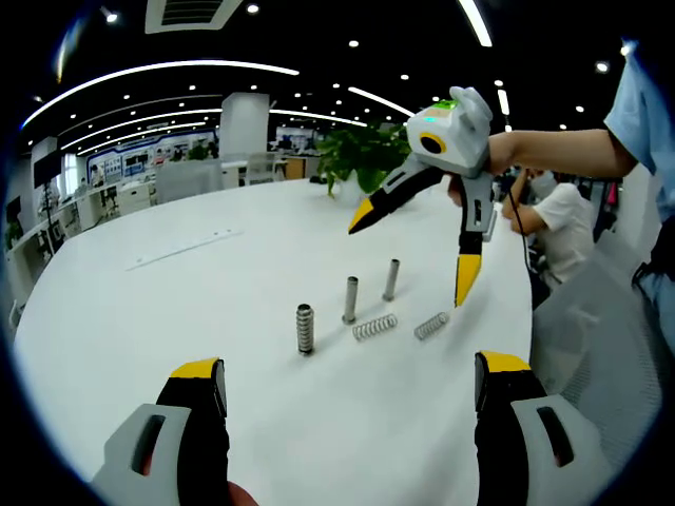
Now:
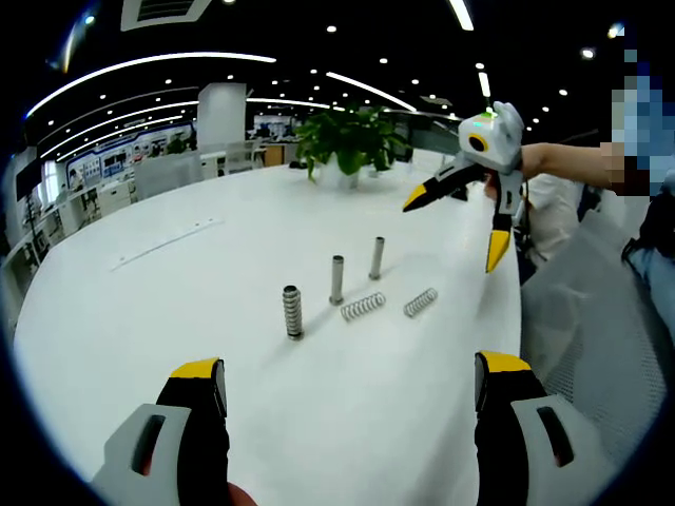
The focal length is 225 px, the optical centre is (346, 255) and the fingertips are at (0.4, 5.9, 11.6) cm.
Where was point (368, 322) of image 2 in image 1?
[379, 343]
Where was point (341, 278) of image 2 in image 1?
[354, 299]
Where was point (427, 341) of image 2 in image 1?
[437, 364]
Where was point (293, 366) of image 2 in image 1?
[303, 381]
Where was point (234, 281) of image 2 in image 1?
[249, 294]
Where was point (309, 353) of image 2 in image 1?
[320, 370]
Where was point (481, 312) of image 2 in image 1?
[492, 336]
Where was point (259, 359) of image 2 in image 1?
[269, 372]
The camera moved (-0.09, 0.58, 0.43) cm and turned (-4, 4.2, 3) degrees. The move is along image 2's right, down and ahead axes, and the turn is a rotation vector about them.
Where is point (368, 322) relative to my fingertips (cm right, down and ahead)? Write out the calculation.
In image 1: (379, 343)
Lens distortion: small
Corrected for the turn = (379, 343) rotated by (4, -4.2, -3) degrees = (366, 323)
Shift in x = 366 − 368 = -2 px, too small to triangulate
Estimated depth ≈ 23.5 cm
Right of the camera ≈ 2.4 cm
Down from the camera ≈ 7.3 cm
Offset = (right, down, depth) − fingertips = (2.4, 7.3, 23.5) − (0.4, 5.9, 11.6) = (2.0, 1.4, 11.9) cm
Between the fingers? no
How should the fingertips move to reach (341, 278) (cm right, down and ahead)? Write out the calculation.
In image 1: (354, 299)
Lens distortion: small
Corrected for the turn = (354, 299) rotated by (4, -4.2, -3) degrees = (339, 283)
Shift in y = 283 − 278 = 5 px, too small to triangulate
Estimated depth ≈ 24.1 cm
Right of the camera = (x − centre x) × depth / focal length = (341 − 346) × 24.1 / 225 = -0.5 cm
Down from the camera = (y − centre y) × depth / focal length = (278 − 255) × 24.1 / 225 = 2.5 cm
Offset = (right, down, depth) − fingertips = (-0.5, 2.5, 24.1) − (0.4, 5.9, 11.6) = (-0.9, -3.4, 12.5) cm
Between the fingers? no
